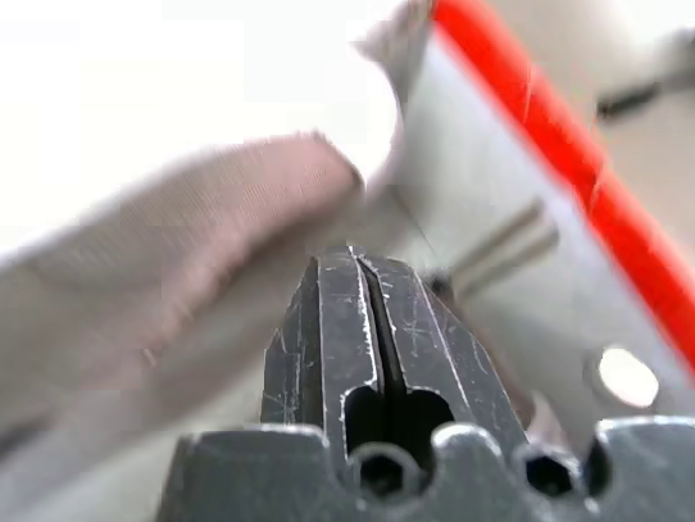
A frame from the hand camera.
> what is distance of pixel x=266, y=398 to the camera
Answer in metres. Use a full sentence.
Pixel x=266, y=398 has a depth from the camera of 0.068 m.
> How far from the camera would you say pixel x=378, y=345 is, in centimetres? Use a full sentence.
Measured from the camera, pixel x=378, y=345 is 6.9 cm away.
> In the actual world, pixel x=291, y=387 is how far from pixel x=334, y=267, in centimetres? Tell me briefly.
Straight-line distance, pixel x=291, y=387 to pixel x=334, y=267: 2.4 cm.
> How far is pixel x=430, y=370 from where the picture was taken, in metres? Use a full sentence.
The distance from the camera to pixel x=430, y=370 is 0.066 m.
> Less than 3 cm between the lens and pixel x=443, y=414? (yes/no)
No.
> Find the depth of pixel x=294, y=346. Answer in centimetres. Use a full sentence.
Pixel x=294, y=346 sits 7.2 cm from the camera.
